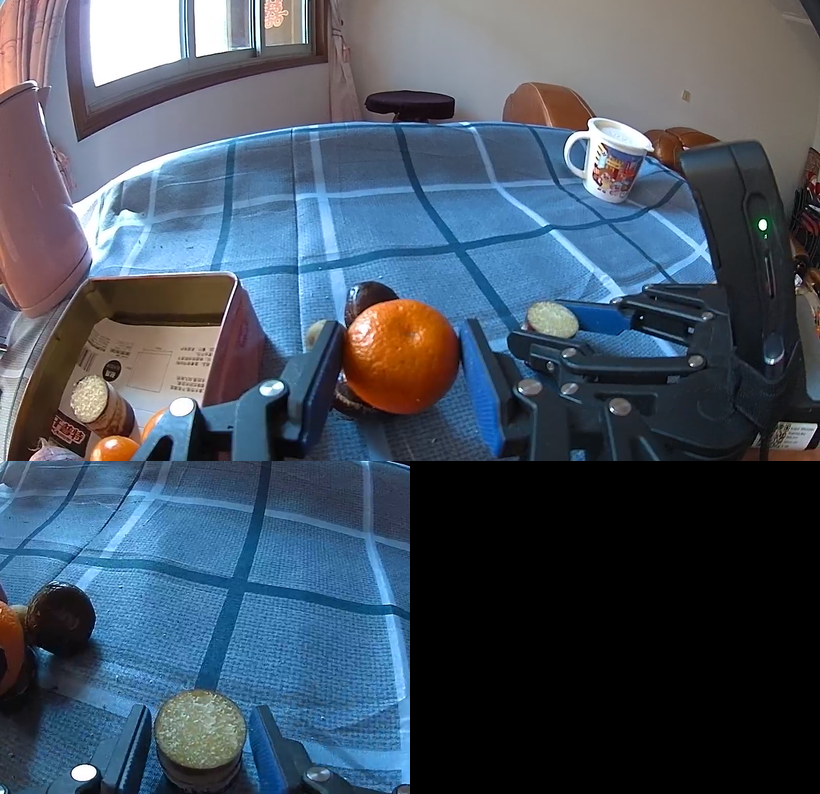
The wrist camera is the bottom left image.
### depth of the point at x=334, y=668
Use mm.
156 millimeters.

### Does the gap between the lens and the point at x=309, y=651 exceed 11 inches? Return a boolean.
False

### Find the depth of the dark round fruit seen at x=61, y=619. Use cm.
15.5 centimeters.

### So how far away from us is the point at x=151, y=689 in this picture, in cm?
15.0 centimeters.

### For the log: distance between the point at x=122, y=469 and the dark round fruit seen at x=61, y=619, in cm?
23.1 centimeters.

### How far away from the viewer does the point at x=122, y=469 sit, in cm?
30.9 centimeters.

